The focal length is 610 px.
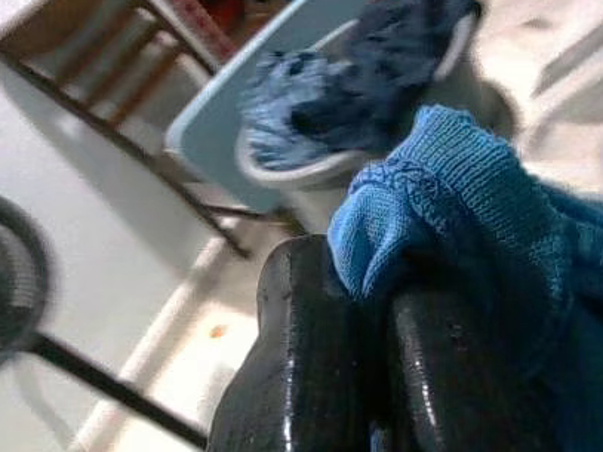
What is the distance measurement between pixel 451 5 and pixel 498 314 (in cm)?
69.1

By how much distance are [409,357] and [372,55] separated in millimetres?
667

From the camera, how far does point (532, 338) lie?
0.082 m

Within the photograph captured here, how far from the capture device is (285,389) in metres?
0.061

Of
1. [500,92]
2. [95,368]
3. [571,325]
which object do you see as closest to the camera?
[571,325]

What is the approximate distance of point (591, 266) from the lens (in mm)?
88

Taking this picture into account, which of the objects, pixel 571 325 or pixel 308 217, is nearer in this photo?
pixel 571 325

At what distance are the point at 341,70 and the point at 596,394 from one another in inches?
27.46

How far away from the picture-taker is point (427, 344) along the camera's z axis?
6.6 centimetres

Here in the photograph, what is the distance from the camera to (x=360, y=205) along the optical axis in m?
0.079

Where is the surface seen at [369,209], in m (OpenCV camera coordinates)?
(0.009, -0.002, 0.078)

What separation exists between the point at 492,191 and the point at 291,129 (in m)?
0.603

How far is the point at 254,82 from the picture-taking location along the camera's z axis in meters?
0.844

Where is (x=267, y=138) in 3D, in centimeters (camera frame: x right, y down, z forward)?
(-4.2, -10.9, 75.0)

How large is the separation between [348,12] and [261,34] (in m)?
0.140

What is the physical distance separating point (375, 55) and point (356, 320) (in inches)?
25.76

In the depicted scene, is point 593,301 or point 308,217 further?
point 308,217

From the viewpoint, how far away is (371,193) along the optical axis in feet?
0.260

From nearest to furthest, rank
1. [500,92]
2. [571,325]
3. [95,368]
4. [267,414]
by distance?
[267,414] → [571,325] → [500,92] → [95,368]

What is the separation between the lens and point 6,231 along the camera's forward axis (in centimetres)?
80.4

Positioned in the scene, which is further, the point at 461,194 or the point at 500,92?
the point at 500,92

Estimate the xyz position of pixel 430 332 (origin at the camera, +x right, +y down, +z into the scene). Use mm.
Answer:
(15, 12, 67)

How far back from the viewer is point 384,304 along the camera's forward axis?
74mm
